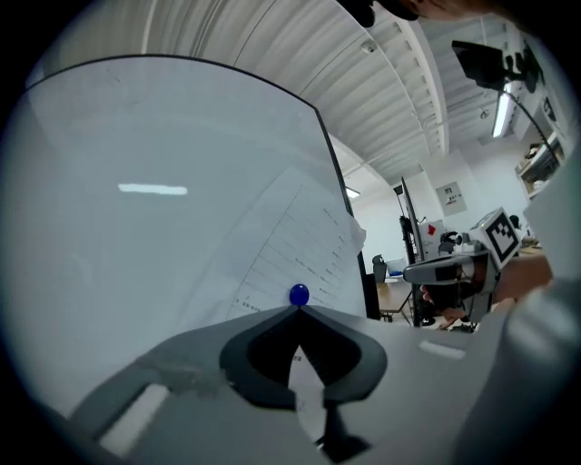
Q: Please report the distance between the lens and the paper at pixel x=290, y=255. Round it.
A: About 17 centimeters.
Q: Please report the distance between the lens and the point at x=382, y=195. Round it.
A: About 300 centimeters.
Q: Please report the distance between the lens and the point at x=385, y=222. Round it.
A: About 284 centimeters.
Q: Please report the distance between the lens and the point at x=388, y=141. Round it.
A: About 194 centimeters.
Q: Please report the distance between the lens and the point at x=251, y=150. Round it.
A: About 17 centimeters.
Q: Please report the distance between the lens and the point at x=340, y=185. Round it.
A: About 29 centimeters.
